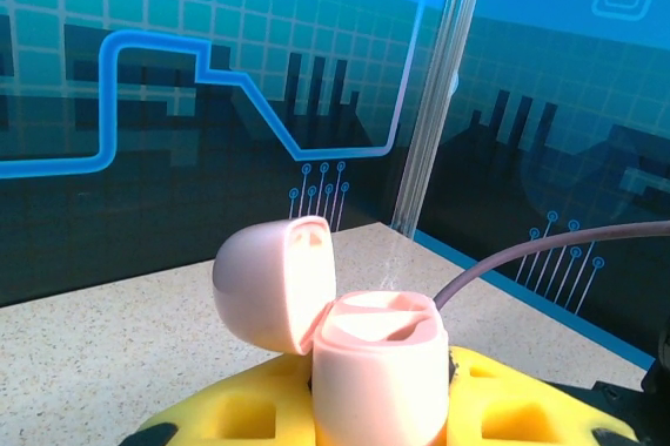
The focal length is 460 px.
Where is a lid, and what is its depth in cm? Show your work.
Location: (273, 275)
Edge pixels: (269, 223), (281, 352)
Apparent size = sqrt((281 - 269)^2 + (352 - 223)^2) = 130 px
Real size ≈ 2.1 cm
Distance from the camera = focal length * real size / apparent size = 460 * 2.1 / 130 = 7.4 cm
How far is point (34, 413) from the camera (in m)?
0.371
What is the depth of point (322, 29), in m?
0.641
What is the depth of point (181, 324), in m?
0.509
